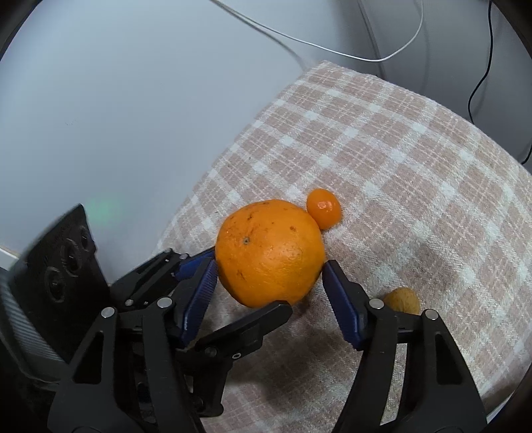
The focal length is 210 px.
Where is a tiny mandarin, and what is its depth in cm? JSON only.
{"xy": [324, 208], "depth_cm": 13.2}
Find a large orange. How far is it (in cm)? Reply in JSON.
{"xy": [268, 250], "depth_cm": 10.6}
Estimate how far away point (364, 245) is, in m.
0.129
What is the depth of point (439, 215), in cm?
10.5
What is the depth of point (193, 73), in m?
0.167
